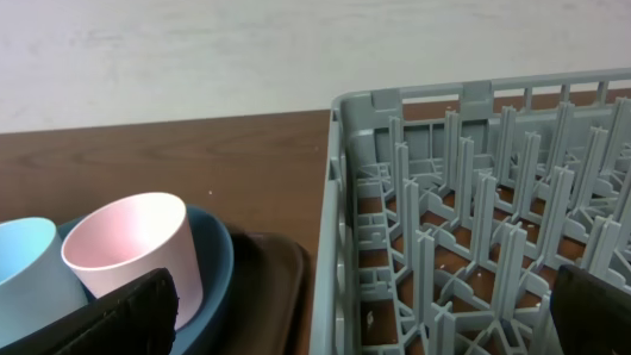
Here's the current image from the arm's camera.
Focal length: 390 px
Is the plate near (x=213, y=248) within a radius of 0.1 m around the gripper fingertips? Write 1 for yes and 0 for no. 0
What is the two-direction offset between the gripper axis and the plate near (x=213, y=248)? left: 0.116 m, then down: 0.124 m
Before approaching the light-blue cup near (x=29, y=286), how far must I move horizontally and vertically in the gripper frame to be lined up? left: 0.196 m, then down: 0.093 m
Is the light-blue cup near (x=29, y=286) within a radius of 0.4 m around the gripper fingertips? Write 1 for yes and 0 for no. 1
